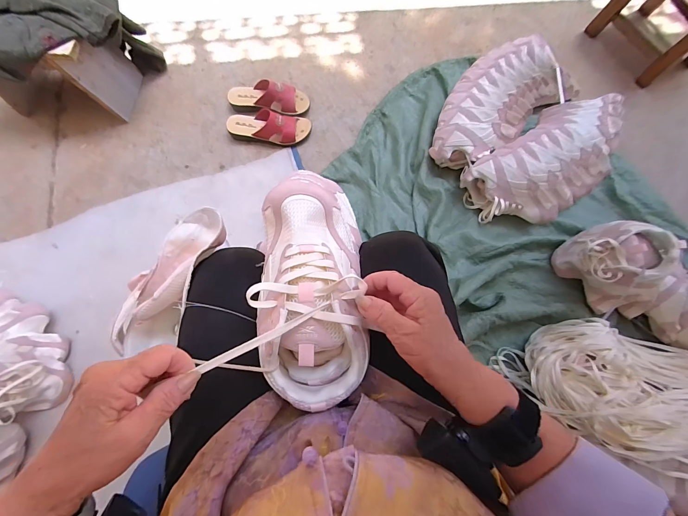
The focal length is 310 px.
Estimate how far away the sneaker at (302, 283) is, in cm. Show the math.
Edge pixels: (297, 171), (314, 411)
True size across the view ≈ 27.3 cm
Size in pixels = sqrt((314 - 297)^2 + (411 - 171)^2) = 241 px
Distance from the camera = focal length * true size / size in pixels = 310 * 27.3 / 241 = 35.1 cm
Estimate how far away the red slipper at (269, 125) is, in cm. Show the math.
Edge pixels: (228, 118), (309, 134)
True size across the view ≈ 23.0 cm
Size in pixels = sqrt((309 - 228)^2 + (134 - 118)^2) = 83 px
Distance from the camera = focal length * true size / size in pixels = 310 * 23.0 / 83 = 85.9 cm
